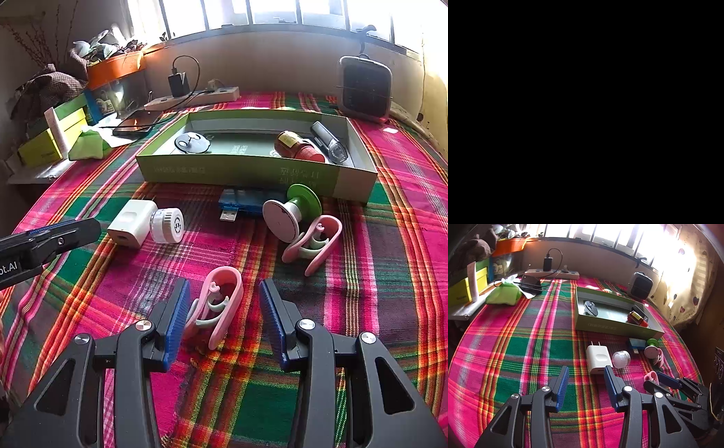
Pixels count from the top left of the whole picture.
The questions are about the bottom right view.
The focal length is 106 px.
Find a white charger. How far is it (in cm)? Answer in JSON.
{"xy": [598, 359], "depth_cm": 14.6}
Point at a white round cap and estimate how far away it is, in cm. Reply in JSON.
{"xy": [621, 358], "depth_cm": 15.2}
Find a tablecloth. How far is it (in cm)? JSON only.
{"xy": [517, 344], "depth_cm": 15.0}
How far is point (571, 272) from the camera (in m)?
0.424
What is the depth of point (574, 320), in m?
0.219
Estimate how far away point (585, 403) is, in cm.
12.0
